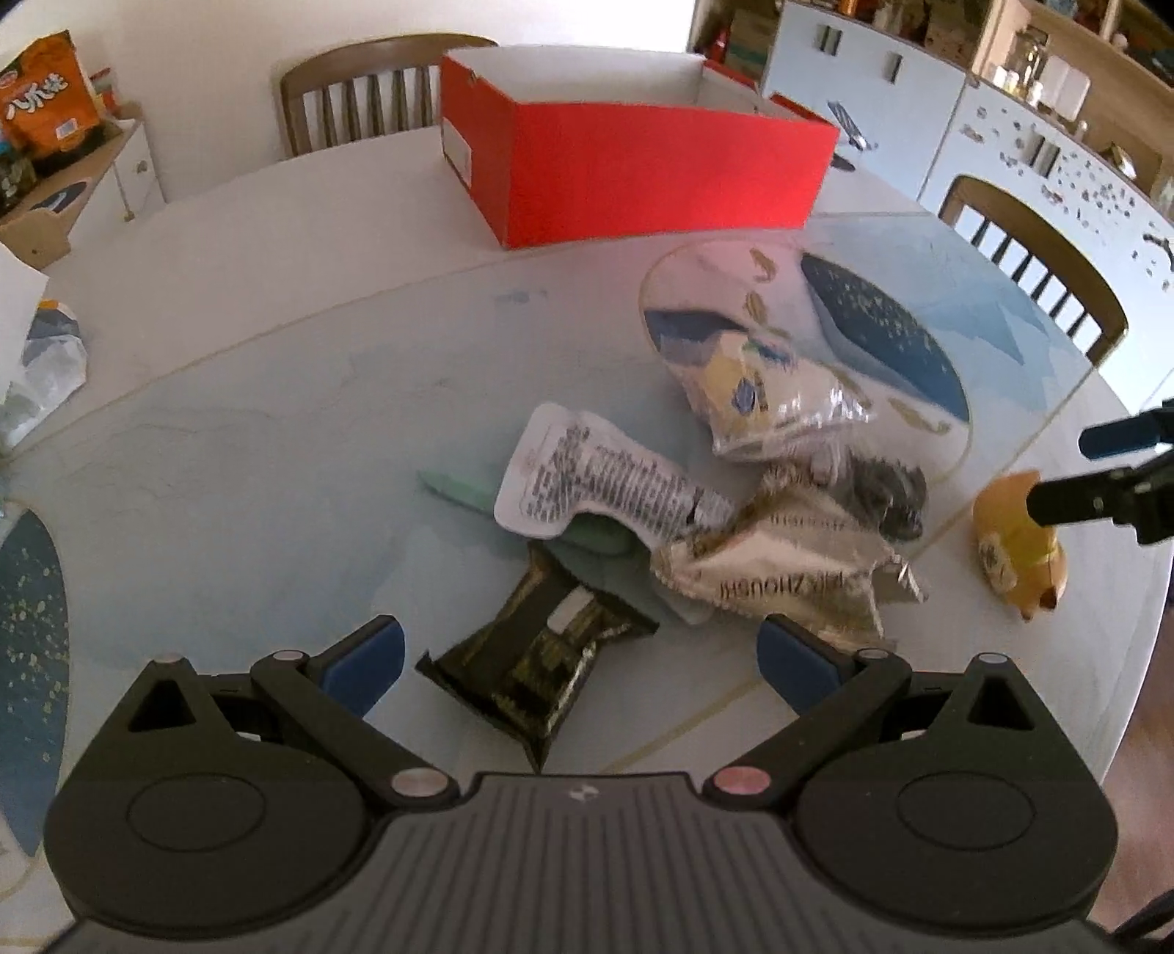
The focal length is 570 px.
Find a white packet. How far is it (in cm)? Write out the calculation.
Pixel: (587, 477)
Edges: (510, 459), (719, 525)
Span in pixels = √((719 - 510)² + (525 - 459)²) = 219 px
Real span ≈ 9.2 cm
Distance = focal length · real span / span in pixels = 570 · 9.2 / 219 = 23.9 cm
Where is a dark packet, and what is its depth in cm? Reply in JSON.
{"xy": [538, 660], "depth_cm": 18.9}
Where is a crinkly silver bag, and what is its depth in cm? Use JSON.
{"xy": [777, 580], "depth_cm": 19.7}
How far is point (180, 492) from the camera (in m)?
0.233
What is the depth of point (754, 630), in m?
0.223
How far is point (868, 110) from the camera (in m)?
1.455
